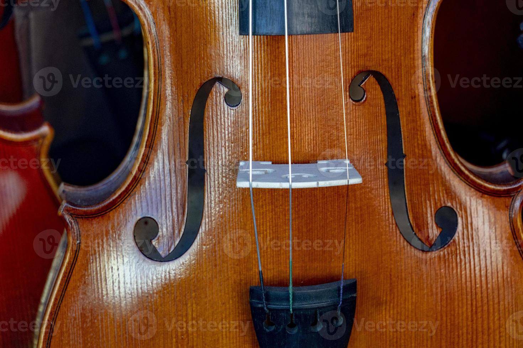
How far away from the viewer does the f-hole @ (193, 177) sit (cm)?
21 cm
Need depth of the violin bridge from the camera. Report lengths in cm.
19 cm
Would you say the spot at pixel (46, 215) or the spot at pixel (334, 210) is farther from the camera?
the spot at pixel (46, 215)
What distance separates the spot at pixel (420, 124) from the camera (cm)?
22 cm
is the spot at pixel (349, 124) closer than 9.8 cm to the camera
nope
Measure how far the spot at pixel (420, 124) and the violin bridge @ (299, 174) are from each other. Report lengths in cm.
6 cm
